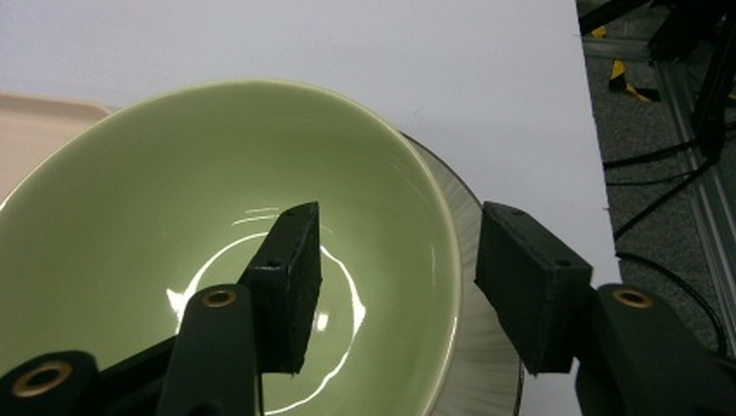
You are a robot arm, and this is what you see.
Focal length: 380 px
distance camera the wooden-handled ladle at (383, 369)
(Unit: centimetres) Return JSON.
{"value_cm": null}

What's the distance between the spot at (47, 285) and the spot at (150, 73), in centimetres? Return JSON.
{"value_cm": 15.8}

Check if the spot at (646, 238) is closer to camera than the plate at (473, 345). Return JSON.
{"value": false}

